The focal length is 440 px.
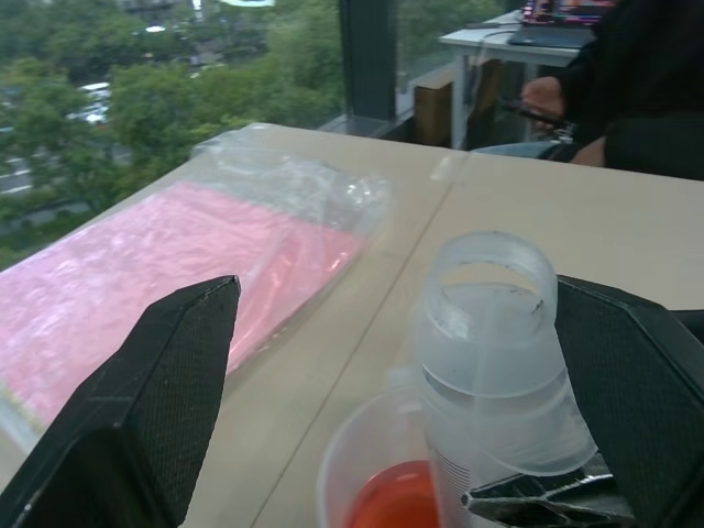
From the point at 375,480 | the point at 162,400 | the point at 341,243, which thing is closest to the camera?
the point at 162,400

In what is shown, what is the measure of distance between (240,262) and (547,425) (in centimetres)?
32.7

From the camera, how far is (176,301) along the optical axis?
0.259 feet

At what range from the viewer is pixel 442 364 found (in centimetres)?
10.7

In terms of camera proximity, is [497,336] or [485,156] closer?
[497,336]

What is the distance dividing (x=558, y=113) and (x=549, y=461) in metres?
0.954

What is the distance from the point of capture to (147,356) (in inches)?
2.50

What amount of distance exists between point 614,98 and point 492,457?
953 mm

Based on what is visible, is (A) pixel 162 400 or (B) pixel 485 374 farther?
(B) pixel 485 374

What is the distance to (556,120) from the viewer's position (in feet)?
2.892

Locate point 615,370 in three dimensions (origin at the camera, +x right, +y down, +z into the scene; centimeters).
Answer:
(4.5, 1.8, 7.4)

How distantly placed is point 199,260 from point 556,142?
852 mm

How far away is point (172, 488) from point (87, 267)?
39.0 centimetres

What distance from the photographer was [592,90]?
0.870 meters

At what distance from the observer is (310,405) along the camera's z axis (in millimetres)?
294

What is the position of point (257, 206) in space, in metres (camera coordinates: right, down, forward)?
(-0.101, -0.063, 0.460)

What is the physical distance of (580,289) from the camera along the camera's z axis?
3.36 inches

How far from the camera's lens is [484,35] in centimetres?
140.3

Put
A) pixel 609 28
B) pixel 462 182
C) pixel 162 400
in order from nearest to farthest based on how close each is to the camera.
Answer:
pixel 162 400
pixel 462 182
pixel 609 28

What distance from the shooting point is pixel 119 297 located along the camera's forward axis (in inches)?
13.99

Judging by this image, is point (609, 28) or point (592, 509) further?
point (609, 28)

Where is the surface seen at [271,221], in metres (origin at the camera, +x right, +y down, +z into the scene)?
(-0.082, -0.044, 0.437)

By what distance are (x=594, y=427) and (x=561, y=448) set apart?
0.062ft
